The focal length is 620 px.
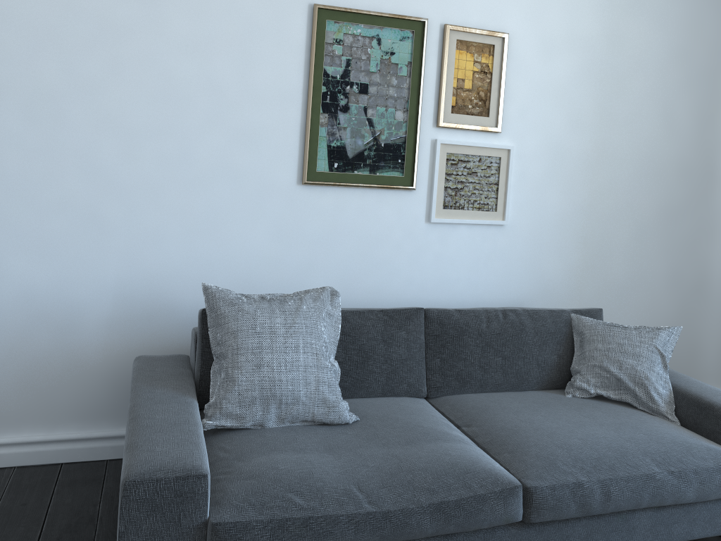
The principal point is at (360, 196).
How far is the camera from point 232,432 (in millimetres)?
2101

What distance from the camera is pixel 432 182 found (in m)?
3.03

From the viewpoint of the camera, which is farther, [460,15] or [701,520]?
[460,15]

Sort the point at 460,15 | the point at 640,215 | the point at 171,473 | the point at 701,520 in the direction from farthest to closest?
1. the point at 640,215
2. the point at 460,15
3. the point at 701,520
4. the point at 171,473

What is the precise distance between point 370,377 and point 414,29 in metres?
1.60

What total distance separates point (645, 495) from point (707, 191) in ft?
7.05

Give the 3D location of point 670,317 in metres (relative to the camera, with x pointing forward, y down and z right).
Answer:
(3.57, 0.69, 1.78)

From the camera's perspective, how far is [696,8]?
3482mm

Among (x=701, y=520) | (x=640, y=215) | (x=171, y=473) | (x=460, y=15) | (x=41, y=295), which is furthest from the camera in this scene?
(x=640, y=215)

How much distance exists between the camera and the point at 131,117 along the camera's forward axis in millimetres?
2588

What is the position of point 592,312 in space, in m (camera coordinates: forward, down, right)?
(2.95, 0.55, 1.10)

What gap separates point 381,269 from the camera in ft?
9.80

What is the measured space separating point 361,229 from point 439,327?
1.94 feet

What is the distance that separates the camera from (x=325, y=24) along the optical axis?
281 centimetres

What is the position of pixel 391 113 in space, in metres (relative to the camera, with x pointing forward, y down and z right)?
(2.95, -0.39, 0.15)

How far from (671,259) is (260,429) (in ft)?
8.49

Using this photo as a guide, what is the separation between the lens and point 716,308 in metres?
3.67

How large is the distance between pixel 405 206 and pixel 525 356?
0.87 meters

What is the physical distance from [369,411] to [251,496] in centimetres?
71

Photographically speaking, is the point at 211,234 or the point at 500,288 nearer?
the point at 211,234

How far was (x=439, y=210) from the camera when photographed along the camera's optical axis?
3050mm

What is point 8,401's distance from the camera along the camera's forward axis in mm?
2512

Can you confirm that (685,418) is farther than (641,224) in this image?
No
